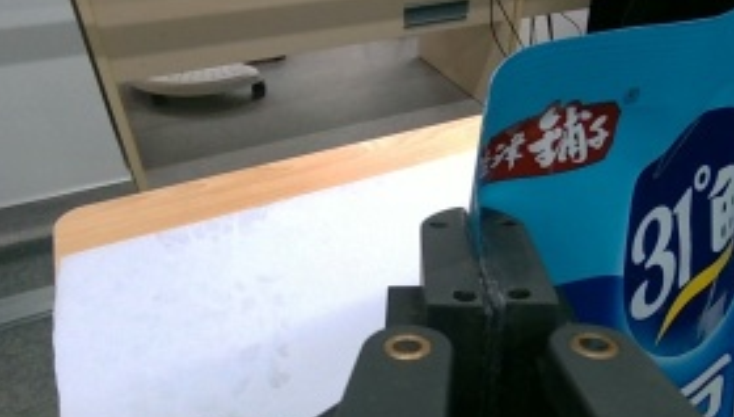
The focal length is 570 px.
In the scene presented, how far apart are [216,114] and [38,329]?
37.15 inches

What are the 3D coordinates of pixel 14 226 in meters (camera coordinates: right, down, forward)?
(-0.863, 0.046, 1.460)

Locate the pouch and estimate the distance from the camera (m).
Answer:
(693, 224), 0.152 m

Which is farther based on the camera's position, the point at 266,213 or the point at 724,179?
the point at 266,213

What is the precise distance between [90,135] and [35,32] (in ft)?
0.839

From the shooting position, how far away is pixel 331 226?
18.61 inches

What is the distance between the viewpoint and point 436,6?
1646 mm

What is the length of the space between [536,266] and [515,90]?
0.040 meters

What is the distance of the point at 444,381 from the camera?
0.207ft

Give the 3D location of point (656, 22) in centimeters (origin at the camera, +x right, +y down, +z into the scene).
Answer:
(79.0, -50.8, 150.0)

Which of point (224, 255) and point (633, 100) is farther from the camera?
point (224, 255)

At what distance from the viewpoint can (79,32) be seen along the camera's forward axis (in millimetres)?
1297

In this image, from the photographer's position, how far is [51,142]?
4.576 feet

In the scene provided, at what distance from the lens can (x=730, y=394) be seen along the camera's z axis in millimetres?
172

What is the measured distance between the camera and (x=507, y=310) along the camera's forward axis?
0.255ft

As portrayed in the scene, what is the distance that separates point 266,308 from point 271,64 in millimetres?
2000

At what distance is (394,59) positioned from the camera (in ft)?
7.664

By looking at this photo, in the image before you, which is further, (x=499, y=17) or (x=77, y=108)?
(x=499, y=17)
